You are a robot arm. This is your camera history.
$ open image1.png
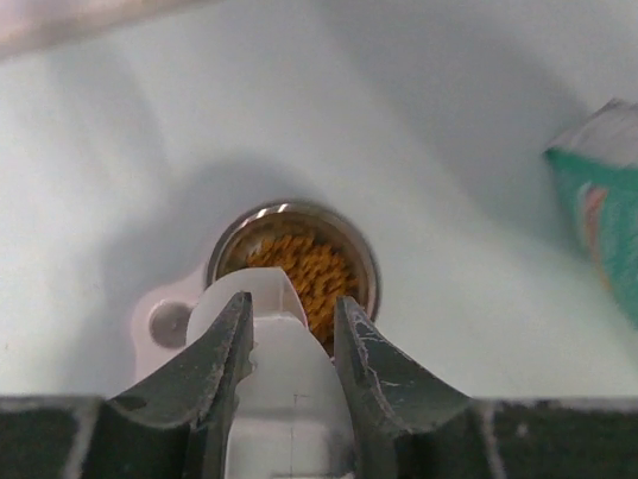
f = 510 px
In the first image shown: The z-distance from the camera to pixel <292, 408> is 9.1 cm.
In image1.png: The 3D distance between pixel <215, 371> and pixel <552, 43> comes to 60.8 cm.
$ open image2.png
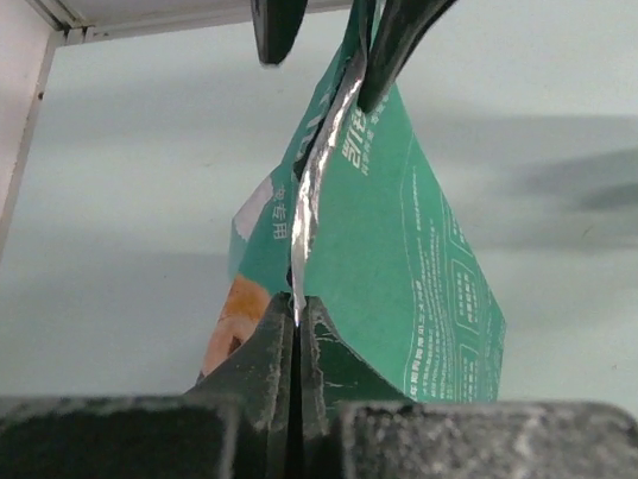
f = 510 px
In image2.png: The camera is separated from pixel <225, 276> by 52.0 cm.
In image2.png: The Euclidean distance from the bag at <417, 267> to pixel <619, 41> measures 45.5 cm.
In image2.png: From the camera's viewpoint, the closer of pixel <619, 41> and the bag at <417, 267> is the bag at <417, 267>.
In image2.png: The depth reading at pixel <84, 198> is 59.1 cm.
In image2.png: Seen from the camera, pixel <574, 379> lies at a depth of 42.4 cm.
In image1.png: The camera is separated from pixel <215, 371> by 8.8 cm.
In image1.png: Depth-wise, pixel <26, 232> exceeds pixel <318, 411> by 30.3 cm.
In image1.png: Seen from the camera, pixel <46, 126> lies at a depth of 41.7 cm.
